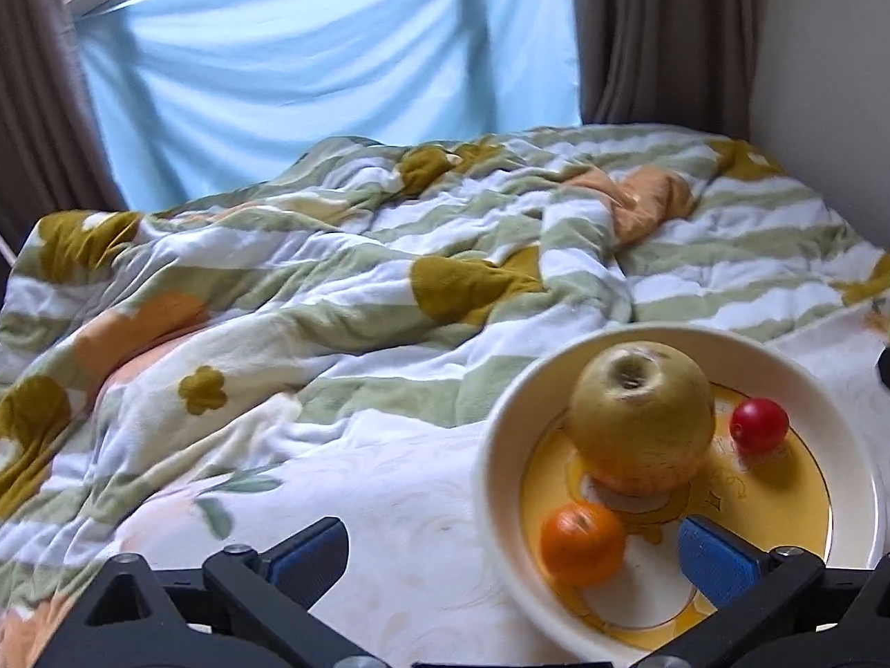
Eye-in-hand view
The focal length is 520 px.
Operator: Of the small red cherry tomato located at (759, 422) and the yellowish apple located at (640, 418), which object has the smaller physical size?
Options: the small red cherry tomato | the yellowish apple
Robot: the small red cherry tomato
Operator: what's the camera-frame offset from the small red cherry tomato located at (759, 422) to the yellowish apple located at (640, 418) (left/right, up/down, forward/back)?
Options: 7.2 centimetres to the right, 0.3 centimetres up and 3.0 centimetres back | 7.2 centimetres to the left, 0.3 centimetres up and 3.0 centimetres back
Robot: 7.2 centimetres to the left, 0.3 centimetres up and 3.0 centimetres back
